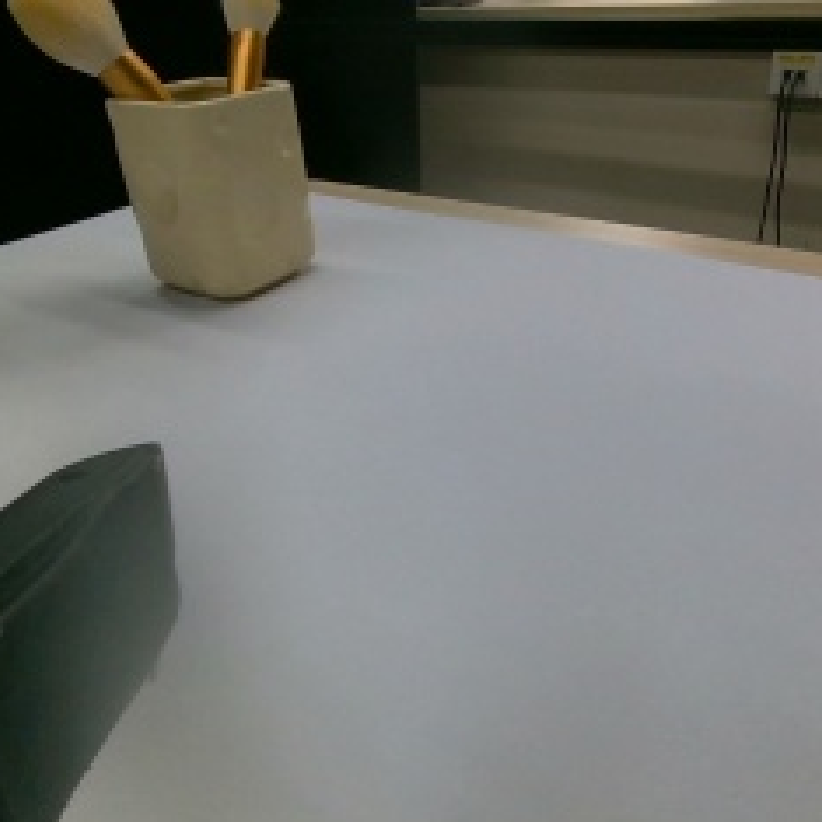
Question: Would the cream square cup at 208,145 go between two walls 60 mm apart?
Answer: No

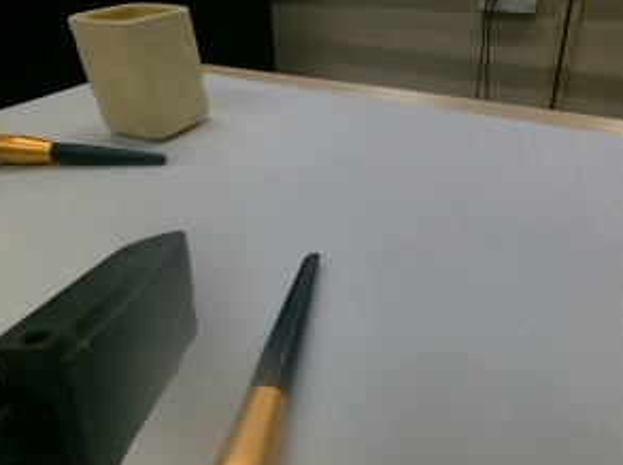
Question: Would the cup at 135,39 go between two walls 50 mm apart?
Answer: No

